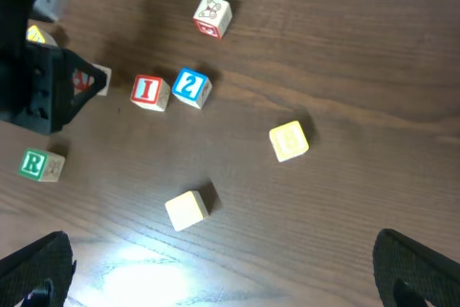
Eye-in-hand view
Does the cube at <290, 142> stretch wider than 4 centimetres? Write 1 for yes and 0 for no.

0

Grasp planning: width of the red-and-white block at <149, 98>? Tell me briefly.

3.9 centimetres

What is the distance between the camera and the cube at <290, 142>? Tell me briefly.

Somewhere near 29.4 centimetres.

